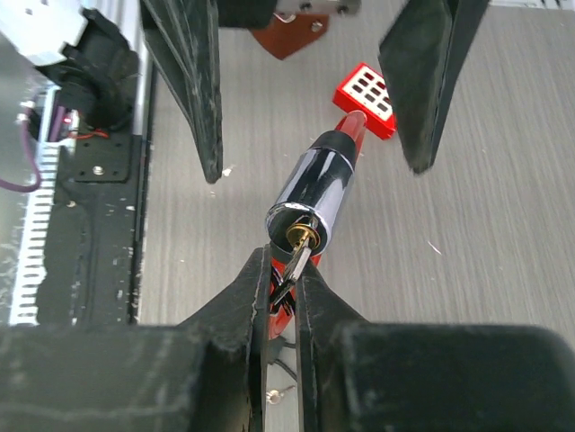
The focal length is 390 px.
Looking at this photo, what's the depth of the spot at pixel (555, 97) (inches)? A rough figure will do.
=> Approx. 24 in
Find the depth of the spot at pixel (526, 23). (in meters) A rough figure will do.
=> Approx. 0.66 m
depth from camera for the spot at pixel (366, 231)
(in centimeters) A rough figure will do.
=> Approx. 51 cm
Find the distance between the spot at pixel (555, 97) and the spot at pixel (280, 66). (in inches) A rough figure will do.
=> Approx. 18 in
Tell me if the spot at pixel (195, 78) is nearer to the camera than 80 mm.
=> No
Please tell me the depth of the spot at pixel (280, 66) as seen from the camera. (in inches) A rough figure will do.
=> Approx. 23 in
